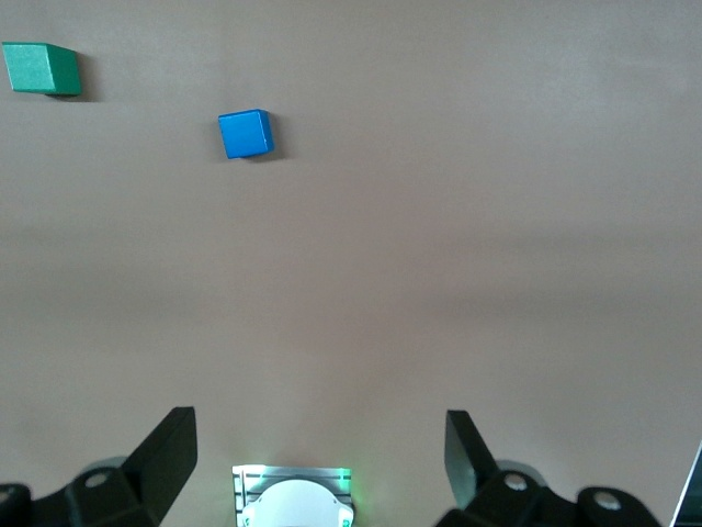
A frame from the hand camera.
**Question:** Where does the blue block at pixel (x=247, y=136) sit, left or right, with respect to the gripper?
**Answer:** Left

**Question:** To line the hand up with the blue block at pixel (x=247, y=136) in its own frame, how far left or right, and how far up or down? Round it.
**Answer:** 11 centimeters to the left; 17 centimeters up

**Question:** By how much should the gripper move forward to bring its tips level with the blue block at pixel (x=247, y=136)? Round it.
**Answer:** 35 centimeters

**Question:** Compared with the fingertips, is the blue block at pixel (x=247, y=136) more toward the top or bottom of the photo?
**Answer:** Top

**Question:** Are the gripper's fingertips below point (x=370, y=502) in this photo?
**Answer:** No

